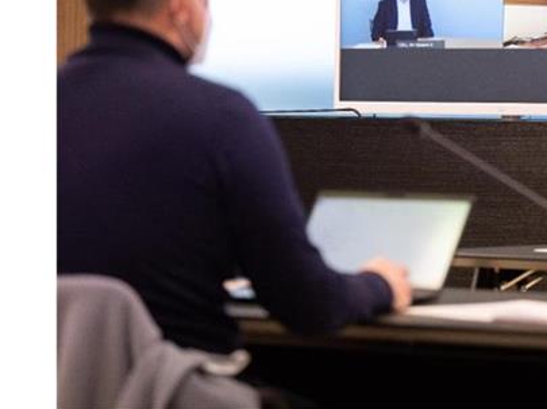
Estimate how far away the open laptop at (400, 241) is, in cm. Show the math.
Edges: (307, 233), (460, 241)
Actual span: about 35.6 cm
Span in the image = sqrt((460 - 307)^2 + (241 - 233)^2) = 153 px
Focal length: about 2120 px
Depth = focal length * actual span / span in the image = 2120 * 35.6 / 153 = 493.3 cm
